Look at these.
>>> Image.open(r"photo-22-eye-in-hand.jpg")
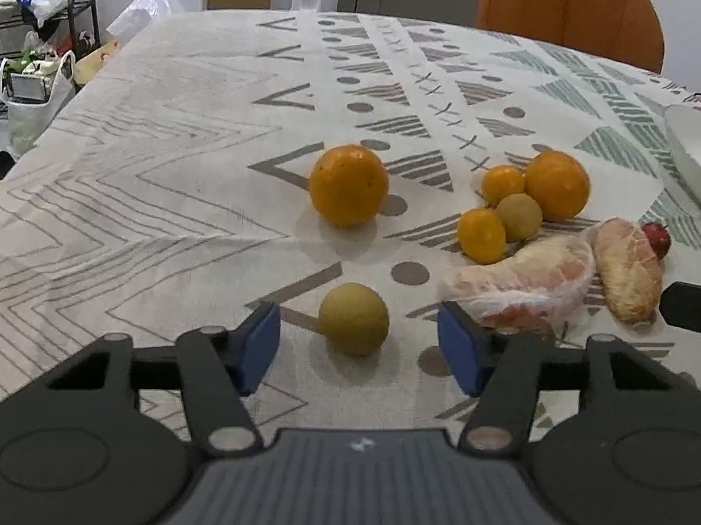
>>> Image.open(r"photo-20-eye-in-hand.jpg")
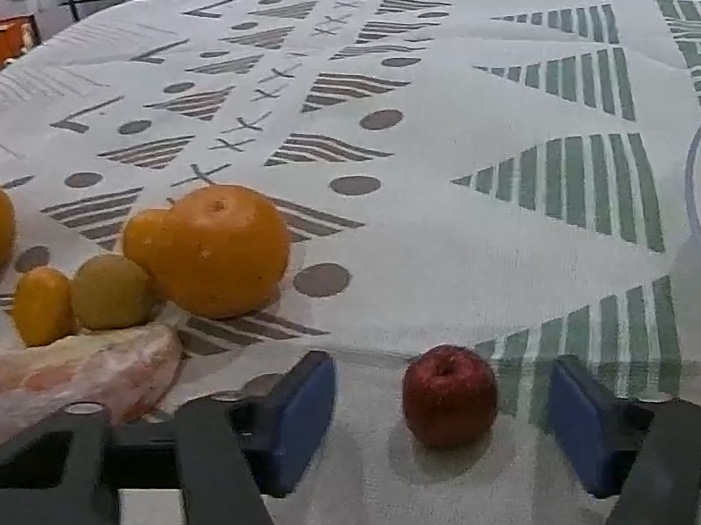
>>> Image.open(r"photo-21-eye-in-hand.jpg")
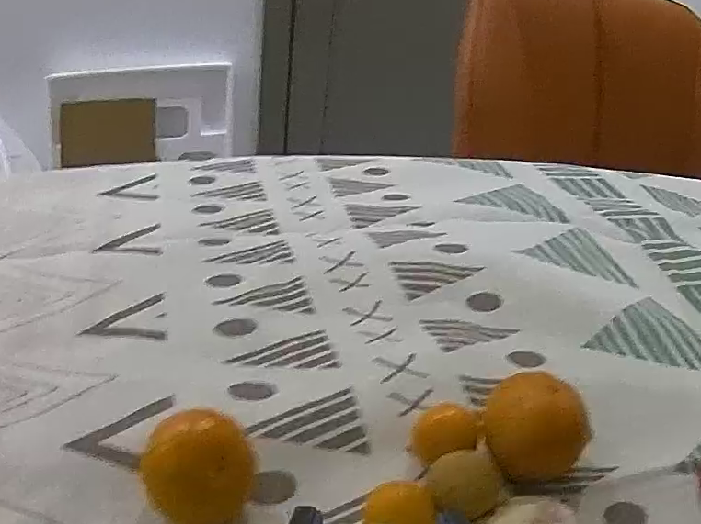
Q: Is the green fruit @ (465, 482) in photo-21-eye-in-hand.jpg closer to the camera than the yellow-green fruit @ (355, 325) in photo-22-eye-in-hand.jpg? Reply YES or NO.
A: NO
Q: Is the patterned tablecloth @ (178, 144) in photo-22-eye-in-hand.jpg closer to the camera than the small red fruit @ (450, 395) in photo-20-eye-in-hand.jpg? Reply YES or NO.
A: NO
